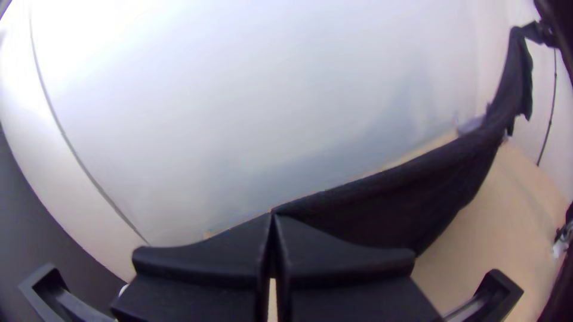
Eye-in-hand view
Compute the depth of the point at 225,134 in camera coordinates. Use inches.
About 23.0 in.
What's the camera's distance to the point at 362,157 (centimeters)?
About 70.8 cm.
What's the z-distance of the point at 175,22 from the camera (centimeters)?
About 39.5 cm.
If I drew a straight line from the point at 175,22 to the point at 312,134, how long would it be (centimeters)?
About 51.9 cm.
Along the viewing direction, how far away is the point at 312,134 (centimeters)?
About 63.0 cm.
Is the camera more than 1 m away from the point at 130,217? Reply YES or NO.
NO.
